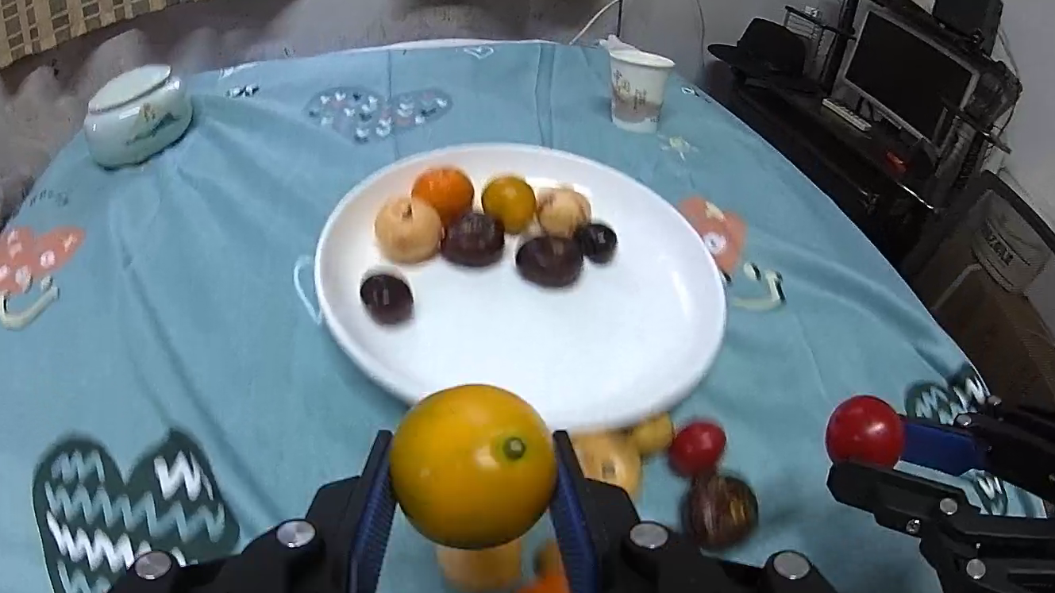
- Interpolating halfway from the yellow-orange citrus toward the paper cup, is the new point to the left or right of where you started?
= right
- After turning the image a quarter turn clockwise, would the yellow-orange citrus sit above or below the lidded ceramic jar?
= below
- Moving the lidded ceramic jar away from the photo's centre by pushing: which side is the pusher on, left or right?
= right
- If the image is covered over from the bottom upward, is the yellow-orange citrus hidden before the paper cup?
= yes
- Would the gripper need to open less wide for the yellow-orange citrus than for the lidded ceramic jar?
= yes
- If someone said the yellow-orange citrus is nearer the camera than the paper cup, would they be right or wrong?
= right
